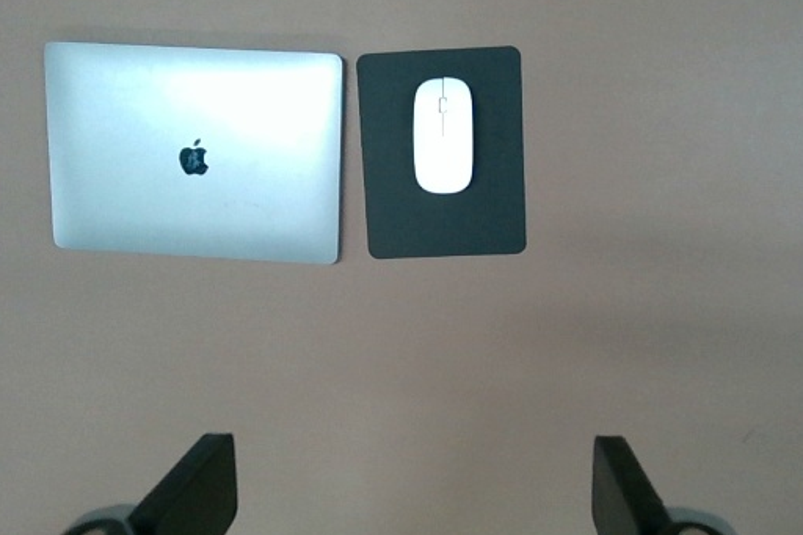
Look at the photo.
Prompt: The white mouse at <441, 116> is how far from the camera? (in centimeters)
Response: 59.9 centimeters or so.

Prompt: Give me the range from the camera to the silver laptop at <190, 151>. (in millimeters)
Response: Maybe 617 millimeters.

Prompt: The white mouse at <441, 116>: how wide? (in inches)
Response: I'd say 2.3 inches.

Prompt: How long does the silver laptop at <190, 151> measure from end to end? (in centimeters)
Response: Maybe 30.3 centimeters.

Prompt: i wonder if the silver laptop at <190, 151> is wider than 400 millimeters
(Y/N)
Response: N.

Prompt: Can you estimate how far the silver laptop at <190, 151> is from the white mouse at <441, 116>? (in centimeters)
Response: My estimate is 25.8 centimeters.

